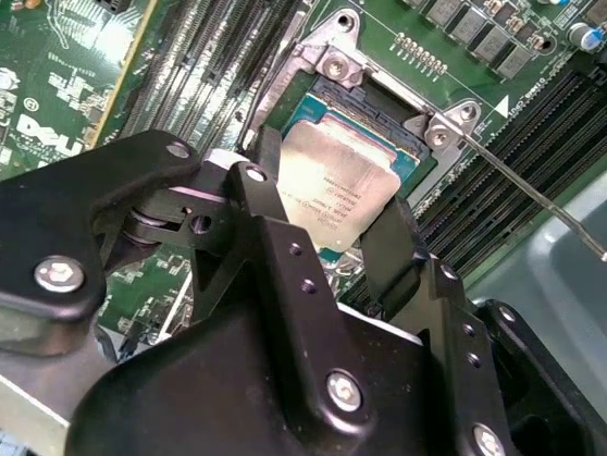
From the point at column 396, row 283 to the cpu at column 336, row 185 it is four centimetres.
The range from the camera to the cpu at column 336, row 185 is fifteen centimetres.
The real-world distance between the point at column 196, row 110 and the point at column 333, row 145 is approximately six centimetres.
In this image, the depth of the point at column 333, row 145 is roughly fourteen centimetres.
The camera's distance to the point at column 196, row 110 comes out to sixteen centimetres.
